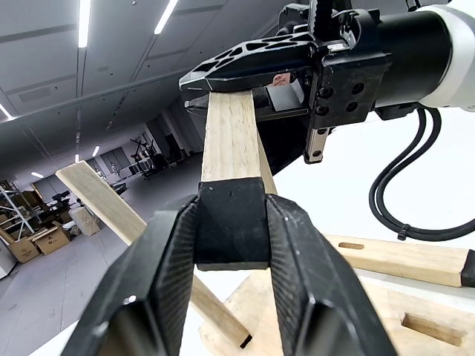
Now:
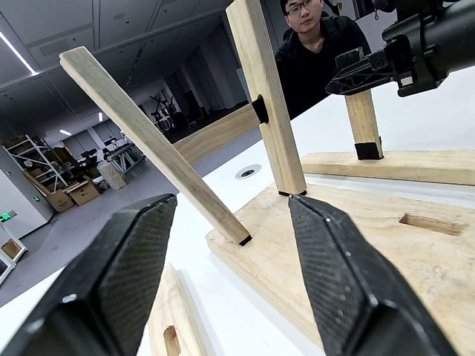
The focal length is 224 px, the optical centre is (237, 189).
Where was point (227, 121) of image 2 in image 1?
hidden
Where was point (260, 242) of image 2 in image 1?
[261, 344]
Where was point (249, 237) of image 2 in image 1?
[249, 337]
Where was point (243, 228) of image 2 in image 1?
[242, 328]
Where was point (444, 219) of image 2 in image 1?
[442, 323]
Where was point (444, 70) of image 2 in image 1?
moved
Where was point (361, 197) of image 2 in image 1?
hidden
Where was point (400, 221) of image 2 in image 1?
[402, 323]
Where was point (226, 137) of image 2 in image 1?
hidden
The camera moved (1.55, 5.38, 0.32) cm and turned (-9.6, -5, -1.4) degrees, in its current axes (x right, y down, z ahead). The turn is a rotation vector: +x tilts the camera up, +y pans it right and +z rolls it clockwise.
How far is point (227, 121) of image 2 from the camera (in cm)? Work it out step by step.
Same point in image 1: hidden, so can't triangulate
Depth ~ 23.2 cm
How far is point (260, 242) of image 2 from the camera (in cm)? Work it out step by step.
Same point in image 1: (261, 344)
Lens distortion: small
With the camera's turn undone = (261, 344) rotated by (9.6, 5, 1.4) degrees = (275, 296)
Shift in y = 296 - 242 = 54 px
Pixels from centre = 296 - 189 = 107 px
Depth = (focal length * move down - pixels from centre * move ahead) / shift = (224 * 5.38 - 107 * 0.32) / 54 = (1205.12 - 34.24) / 54 = 1170.88 / 54 = 21.7 cm
